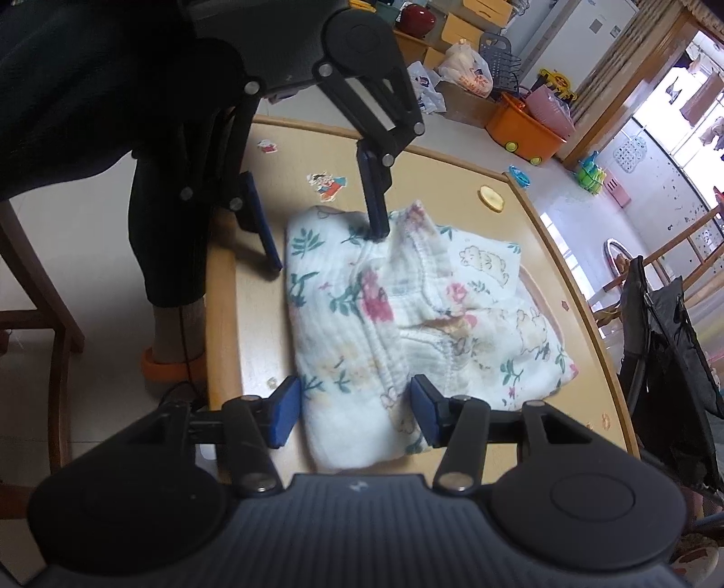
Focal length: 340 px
<question>Next, the distance between the round slice at column 492, row 198 and pixel column 585, row 87.
(A) 2721 mm
(B) 1706 mm</question>
<answer>A</answer>
<question>Could you tell me how far apart pixel column 415, row 242 and pixel column 273, row 442 really are?
(A) 82 mm
(B) 132 mm</question>
<answer>B</answer>
<question>Estimate how far from the lens the round slice at column 492, row 198 is.
(A) 362 mm
(B) 519 mm
(C) 252 mm</question>
<answer>A</answer>
<question>distance from camera to pixel column 390, row 78?
(A) 271 mm
(B) 472 mm
(C) 155 mm
(D) 824 mm</question>
<answer>C</answer>
<question>Out of pixel column 273, row 442 and pixel column 120, row 179, which is closer in?
(A) pixel column 273, row 442
(B) pixel column 120, row 179</question>
<answer>A</answer>
